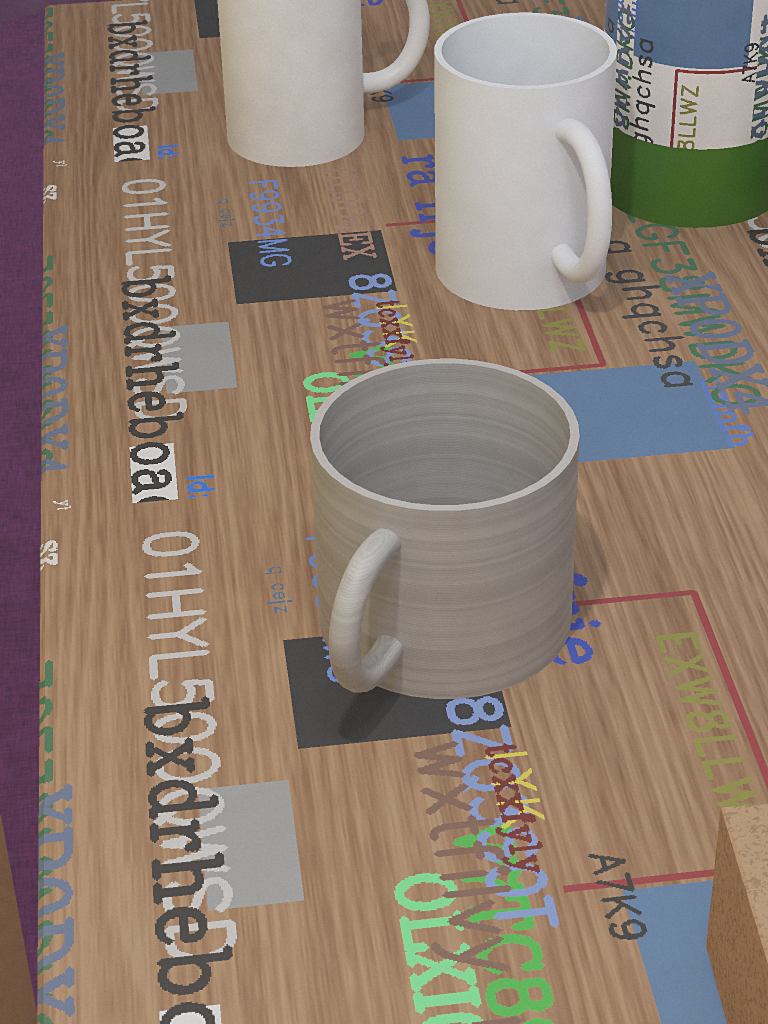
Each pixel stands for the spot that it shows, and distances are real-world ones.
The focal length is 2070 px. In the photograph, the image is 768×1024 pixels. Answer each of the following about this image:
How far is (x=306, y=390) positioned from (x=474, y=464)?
130 mm

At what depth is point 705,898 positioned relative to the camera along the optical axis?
2.051 ft

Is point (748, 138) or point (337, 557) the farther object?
point (748, 138)

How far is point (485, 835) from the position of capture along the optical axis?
0.65 metres

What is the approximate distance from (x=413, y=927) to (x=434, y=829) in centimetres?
4.1

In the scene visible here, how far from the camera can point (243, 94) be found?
1000mm

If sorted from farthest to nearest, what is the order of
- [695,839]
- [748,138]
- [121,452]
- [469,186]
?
[748,138], [469,186], [121,452], [695,839]

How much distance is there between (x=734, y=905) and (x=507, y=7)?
0.72 metres

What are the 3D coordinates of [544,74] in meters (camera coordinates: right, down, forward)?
(0.071, -0.193, 0.913)

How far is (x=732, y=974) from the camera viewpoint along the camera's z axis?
0.57 metres

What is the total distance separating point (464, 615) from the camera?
678mm

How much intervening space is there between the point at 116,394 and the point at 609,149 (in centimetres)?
23.4

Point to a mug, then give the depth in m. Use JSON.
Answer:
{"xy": [444, 564], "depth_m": 0.665}

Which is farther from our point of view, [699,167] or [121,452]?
[699,167]

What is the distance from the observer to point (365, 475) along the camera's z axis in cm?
73.7

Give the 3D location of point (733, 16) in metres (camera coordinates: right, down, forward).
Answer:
(0.151, -0.214, 0.896)

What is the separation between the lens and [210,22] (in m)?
1.16

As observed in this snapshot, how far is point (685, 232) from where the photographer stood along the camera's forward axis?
954mm
